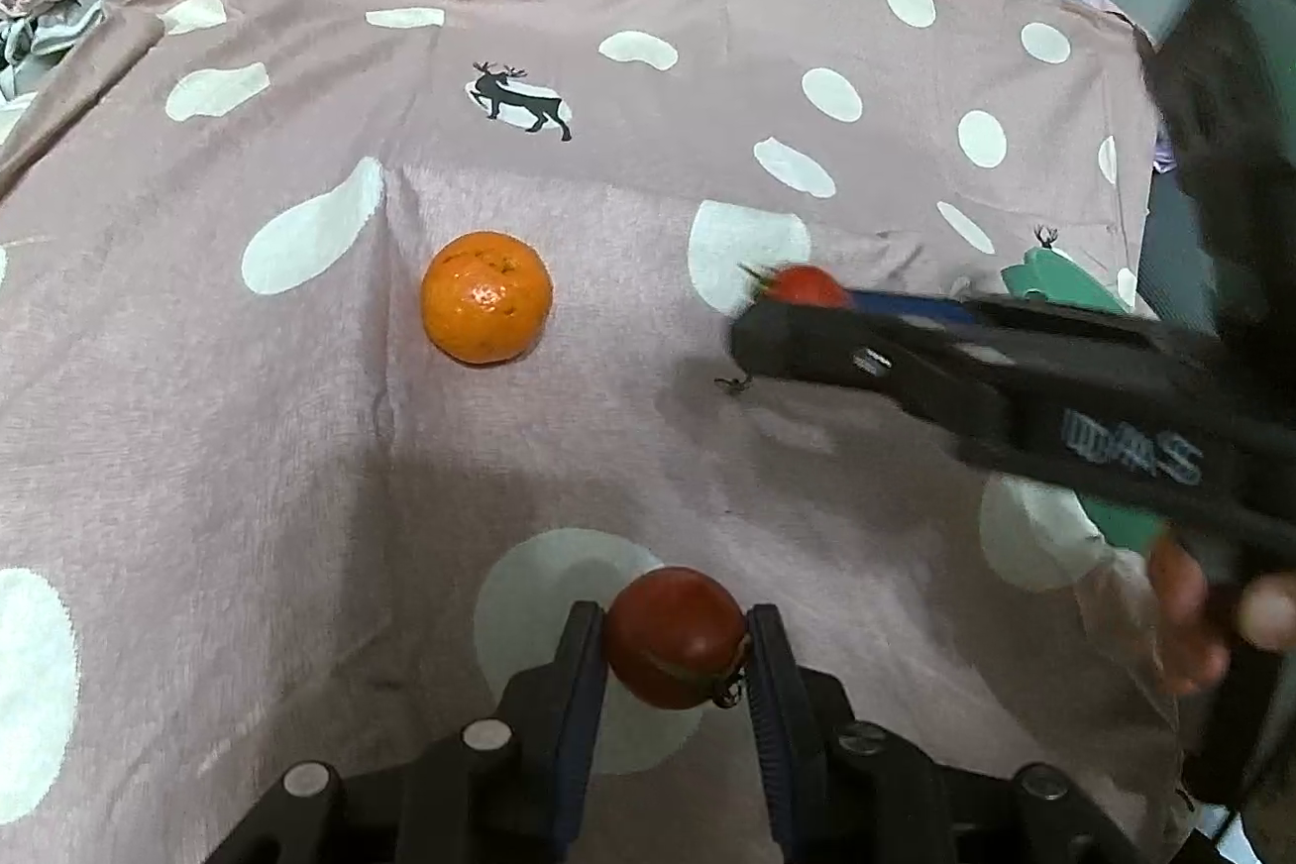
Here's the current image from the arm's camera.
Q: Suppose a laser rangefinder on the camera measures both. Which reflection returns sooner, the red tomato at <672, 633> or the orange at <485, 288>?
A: The red tomato.
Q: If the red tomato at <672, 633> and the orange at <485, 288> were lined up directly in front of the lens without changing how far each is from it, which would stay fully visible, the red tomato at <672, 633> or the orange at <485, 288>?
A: The red tomato.
